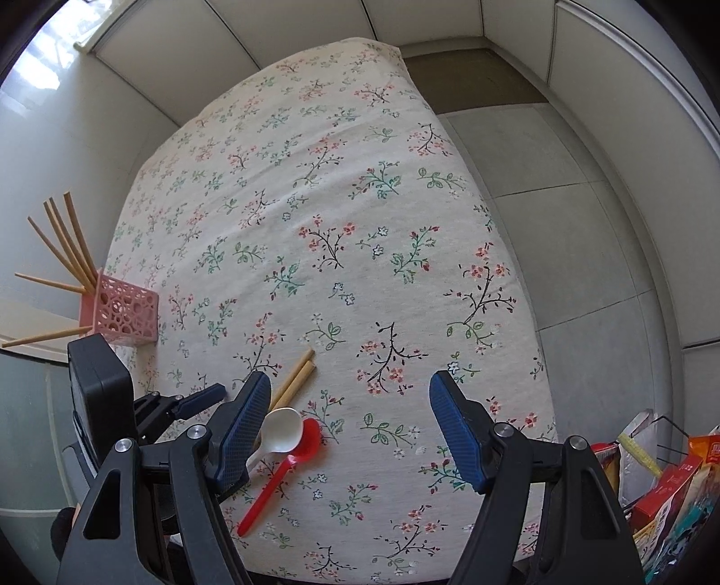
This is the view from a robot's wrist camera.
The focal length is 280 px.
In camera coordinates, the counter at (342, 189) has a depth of 252 mm.
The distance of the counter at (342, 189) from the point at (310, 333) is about 140 mm.
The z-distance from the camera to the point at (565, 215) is 460 mm.
